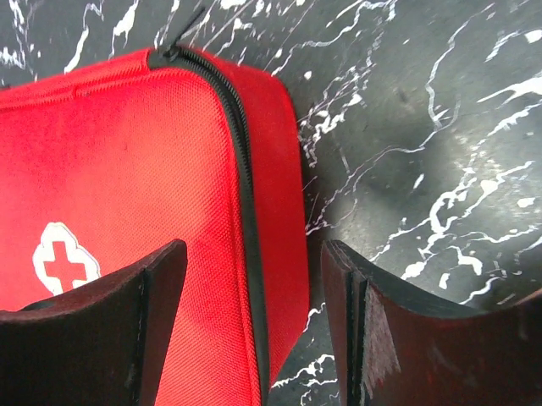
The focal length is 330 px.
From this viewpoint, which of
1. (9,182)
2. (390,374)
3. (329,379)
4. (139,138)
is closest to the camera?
(390,374)

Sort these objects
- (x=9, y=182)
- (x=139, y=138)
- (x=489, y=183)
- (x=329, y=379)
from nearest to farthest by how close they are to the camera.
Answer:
(x=139, y=138), (x=489, y=183), (x=9, y=182), (x=329, y=379)

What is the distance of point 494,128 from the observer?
19.1 cm

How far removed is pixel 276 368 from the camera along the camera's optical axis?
0.197 m

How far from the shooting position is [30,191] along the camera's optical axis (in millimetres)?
215

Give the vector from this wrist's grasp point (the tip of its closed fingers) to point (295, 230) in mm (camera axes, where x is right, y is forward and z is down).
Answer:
(24, 74, 0)

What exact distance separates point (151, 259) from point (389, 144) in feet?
0.549

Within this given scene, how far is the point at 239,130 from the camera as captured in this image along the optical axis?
0.157m

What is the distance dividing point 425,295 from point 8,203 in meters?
0.264

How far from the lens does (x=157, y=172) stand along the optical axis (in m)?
0.173

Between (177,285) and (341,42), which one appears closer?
(177,285)

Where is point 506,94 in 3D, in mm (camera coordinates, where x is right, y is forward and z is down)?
(133, 186, -63)

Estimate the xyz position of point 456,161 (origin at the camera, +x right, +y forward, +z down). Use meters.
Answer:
(0.114, 0.203, -0.028)

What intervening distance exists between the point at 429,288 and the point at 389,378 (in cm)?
17.4

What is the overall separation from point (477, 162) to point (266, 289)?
146mm

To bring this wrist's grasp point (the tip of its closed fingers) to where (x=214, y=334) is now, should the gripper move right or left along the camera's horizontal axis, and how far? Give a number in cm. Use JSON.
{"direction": "left", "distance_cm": 2.2}

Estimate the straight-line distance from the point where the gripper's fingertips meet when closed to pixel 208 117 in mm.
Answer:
63

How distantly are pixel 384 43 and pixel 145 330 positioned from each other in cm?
20.5

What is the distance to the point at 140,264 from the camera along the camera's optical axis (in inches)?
4.22

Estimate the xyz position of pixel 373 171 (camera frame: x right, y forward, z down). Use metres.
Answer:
(0.069, 0.224, -0.023)

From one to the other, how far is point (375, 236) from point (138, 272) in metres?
0.176

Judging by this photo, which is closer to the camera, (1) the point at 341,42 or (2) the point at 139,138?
(2) the point at 139,138

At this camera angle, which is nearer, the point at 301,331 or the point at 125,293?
the point at 125,293

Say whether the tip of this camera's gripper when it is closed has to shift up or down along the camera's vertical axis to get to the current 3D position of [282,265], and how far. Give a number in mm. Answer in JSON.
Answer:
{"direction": "down", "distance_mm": 19}

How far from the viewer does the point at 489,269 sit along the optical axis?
20.8cm

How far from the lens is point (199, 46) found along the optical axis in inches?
10.06

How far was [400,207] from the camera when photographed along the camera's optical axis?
222 millimetres
